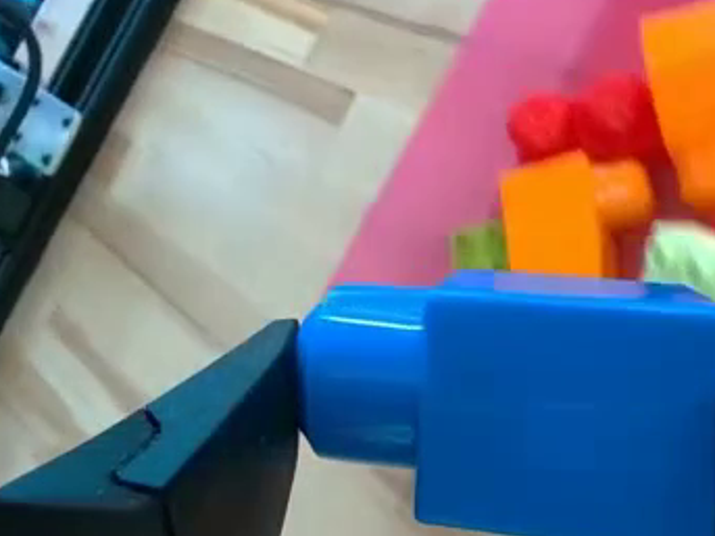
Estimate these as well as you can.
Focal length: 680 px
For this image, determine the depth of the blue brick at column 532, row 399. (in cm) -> 8.5 centimeters.
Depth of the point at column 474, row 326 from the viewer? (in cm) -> 8.6 centimeters.
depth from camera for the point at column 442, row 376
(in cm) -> 8.8 centimeters.
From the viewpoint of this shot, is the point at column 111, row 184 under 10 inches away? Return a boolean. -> False
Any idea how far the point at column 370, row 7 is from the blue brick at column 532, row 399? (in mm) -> 359 millimeters.
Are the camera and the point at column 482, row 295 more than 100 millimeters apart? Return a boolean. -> False
